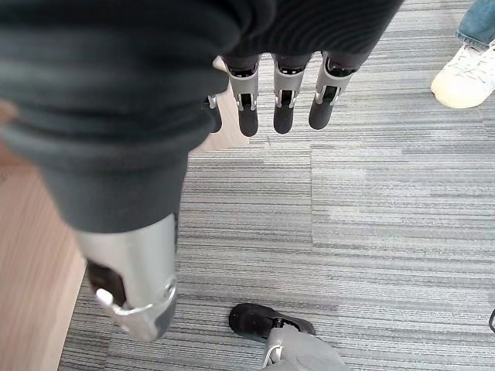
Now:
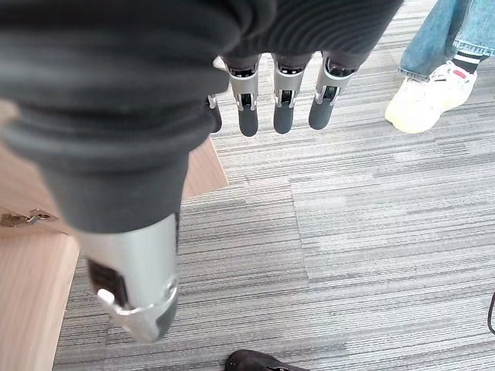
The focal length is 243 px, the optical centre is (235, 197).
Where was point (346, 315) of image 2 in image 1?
[343, 281]
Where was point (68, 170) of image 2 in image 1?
on the gripper
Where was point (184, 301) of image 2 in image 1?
[196, 243]
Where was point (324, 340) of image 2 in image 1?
[317, 299]
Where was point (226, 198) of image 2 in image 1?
[245, 156]
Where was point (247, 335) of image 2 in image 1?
[248, 281]
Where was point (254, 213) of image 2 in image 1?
[271, 174]
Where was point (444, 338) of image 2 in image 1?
[438, 321]
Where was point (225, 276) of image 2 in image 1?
[235, 227]
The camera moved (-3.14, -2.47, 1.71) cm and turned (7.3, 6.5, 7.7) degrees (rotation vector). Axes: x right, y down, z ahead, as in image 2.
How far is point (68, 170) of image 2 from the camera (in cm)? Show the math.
In image 1: it moves with the camera, so can't triangulate
Estimated depth ≈ 5.3 cm
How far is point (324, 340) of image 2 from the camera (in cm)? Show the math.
In image 1: (317, 299)
Lens distortion: small
With the camera's turn undone = (317, 299) rotated by (-7.3, -6.5, -7.7) degrees = (306, 322)
Parallax in x = 306 − 324 = -18 px
Pixels from centre = 306 − 235 = 71 px
Depth = (focal length × move right − pixels from centre × move ahead) / parallax = (243 × (-3.14) − 71 × 1.71) / (-18) = (-763.02 − 121.41) / (-18) = -884.43 / (-18) = 49.1 cm
